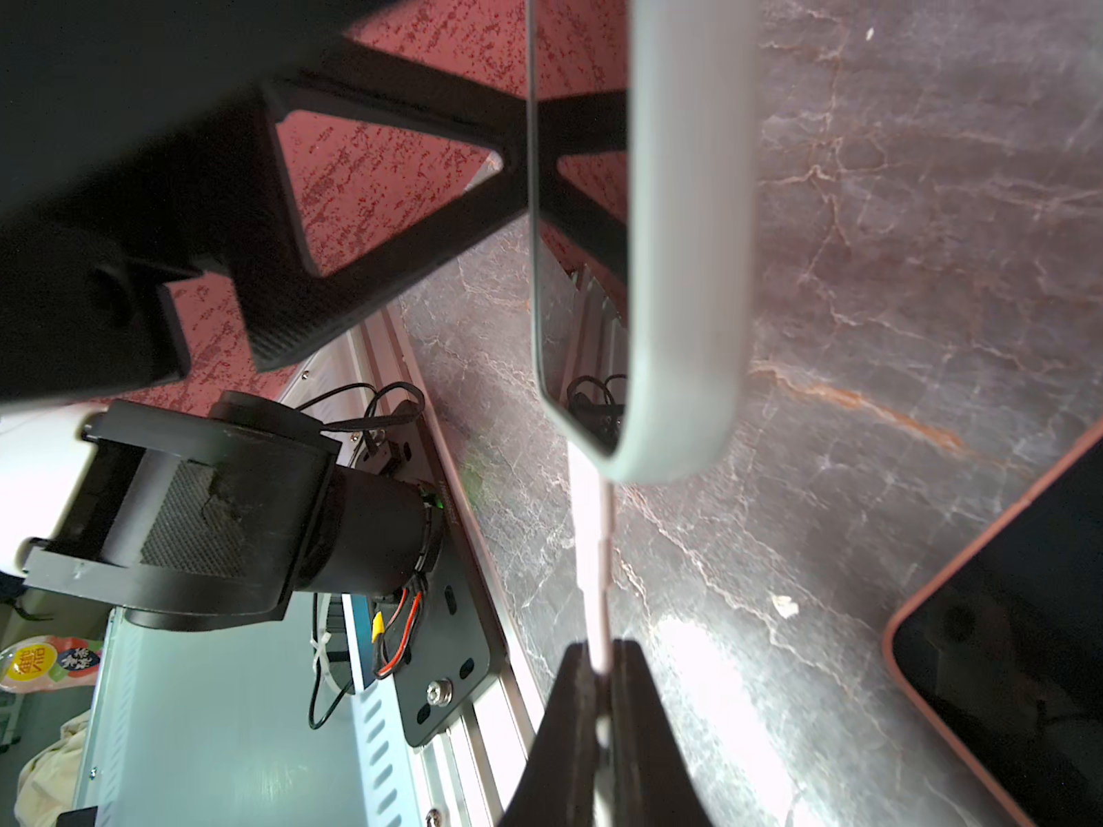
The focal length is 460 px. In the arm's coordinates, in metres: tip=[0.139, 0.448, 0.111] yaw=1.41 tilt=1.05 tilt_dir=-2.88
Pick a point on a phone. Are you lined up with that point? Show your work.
Phone: at (1077, 652)
Where the gripper would land if it went straight down: (759, 663)
Gap right in the picture ≈ 0.085 m
Gap up in the picture ≈ 0.004 m
Picture right, in the arm's axes = (cos(yaw), sin(yaw)) = (cos(1.41), sin(1.41)) = (0.160, 0.987)
Picture up, in the arm's axes = (-sin(yaw), cos(yaw)) = (-0.987, 0.160)
Move = gap right * picture right + gap up * picture up = 0.085 * (0.160, 0.987) + 0.004 * (-0.987, 0.160) = (0.010, 0.085) m
Goal = tip + move = (0.139, 0.448) + (0.010, 0.085) = (0.149, 0.533) m
Distance to move = sqrt(0.010^2 + 0.085^2) = 0.086 m
Lined up (within 0.02 m)? 0.086 >= 0.02, so no
